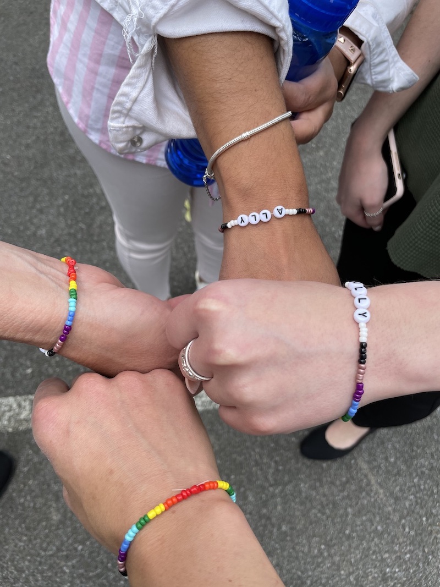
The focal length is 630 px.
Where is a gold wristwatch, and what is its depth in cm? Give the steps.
Pixel: (350, 58)
Edge pixels: (341, 101), (349, 29)
Apparent size = √((349 − 341)² + (101 − 29)²) = 72 px
Actual size ≈ 4.6 cm
Distance from the camera = focal length × actual size / apparent size = 630 × 4.6 / 72 = 40.2 cm
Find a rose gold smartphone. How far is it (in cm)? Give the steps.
Pixel: (392, 171)
Edge pixels: (391, 129), (394, 202)
Apparent size = √((394 − 391)² + (202 − 129)²) = 73 px
Actual size ≈ 5.5 cm
Distance from the camera = focal length × actual size / apparent size = 630 × 5.5 / 73 = 47.5 cm
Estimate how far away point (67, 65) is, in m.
0.440
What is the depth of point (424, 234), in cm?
39.9
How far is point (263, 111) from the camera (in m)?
0.350
